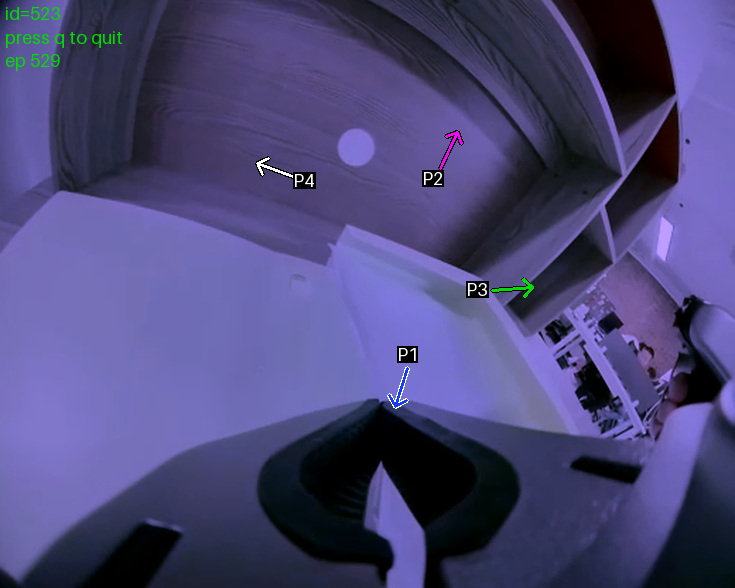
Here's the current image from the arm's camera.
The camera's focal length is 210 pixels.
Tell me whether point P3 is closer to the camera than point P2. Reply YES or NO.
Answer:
NO
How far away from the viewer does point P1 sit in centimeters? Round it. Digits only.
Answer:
9
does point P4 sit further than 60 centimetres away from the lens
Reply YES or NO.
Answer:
NO
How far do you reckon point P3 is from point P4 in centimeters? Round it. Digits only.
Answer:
68
